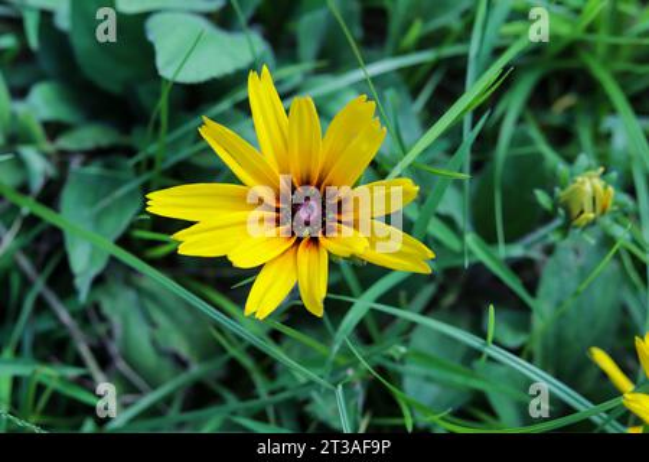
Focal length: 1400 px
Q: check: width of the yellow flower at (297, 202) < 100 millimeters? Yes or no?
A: yes
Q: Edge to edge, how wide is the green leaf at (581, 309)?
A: 28 millimeters
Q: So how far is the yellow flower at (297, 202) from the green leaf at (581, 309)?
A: 124 millimeters
